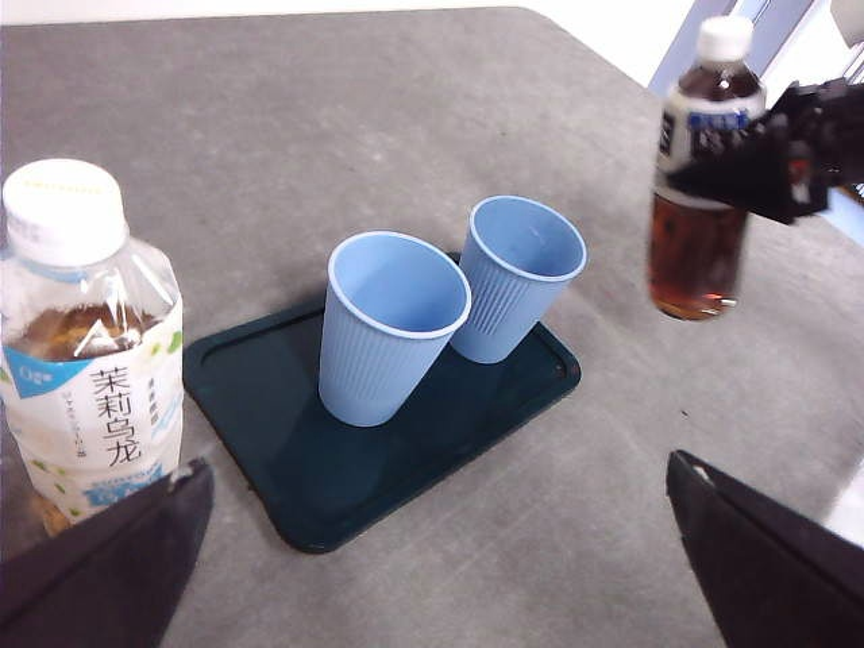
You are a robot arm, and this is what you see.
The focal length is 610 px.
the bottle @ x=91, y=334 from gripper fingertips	13.5 centimetres
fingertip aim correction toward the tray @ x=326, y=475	7.2 centimetres left, 14.6 centimetres down
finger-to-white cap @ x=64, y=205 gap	13.6 centimetres
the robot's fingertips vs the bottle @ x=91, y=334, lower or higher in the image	lower
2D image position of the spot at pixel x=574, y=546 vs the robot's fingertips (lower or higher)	lower
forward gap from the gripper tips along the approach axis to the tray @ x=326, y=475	21.3 centimetres
